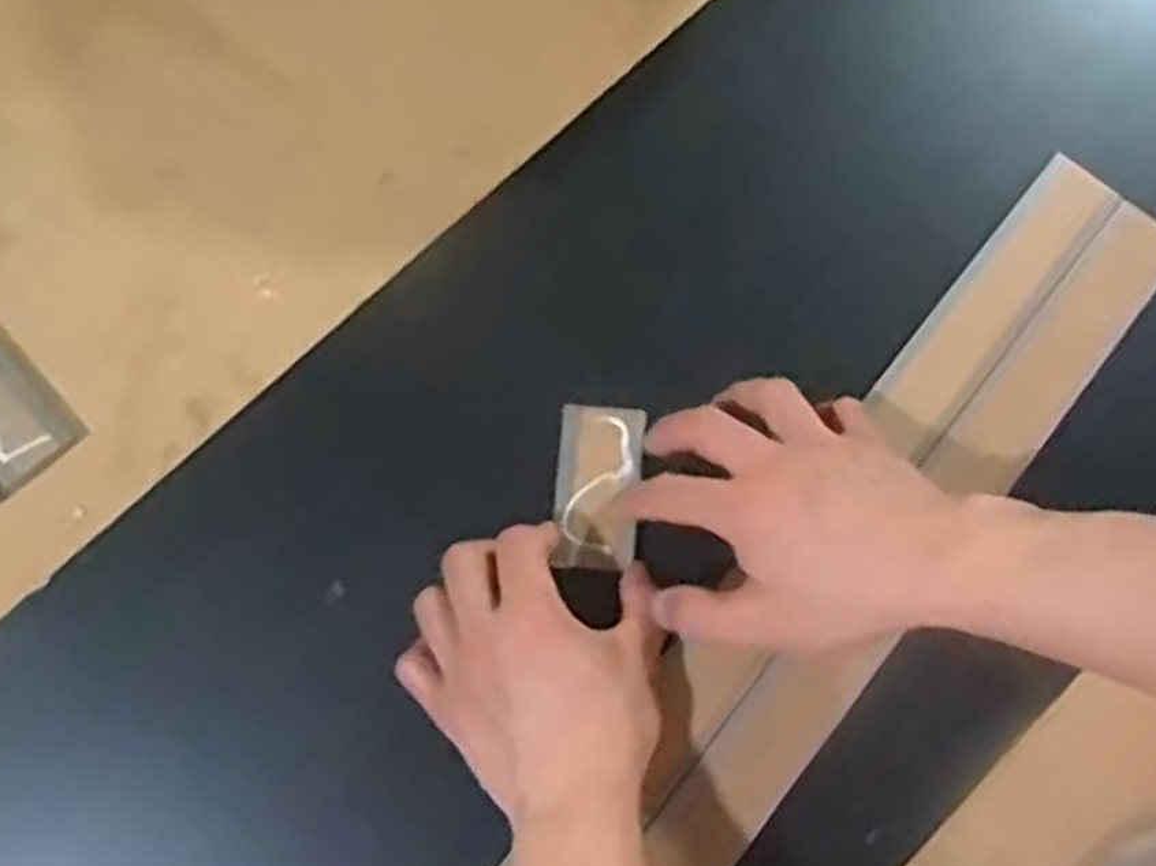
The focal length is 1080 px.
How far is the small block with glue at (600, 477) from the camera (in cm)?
52.4
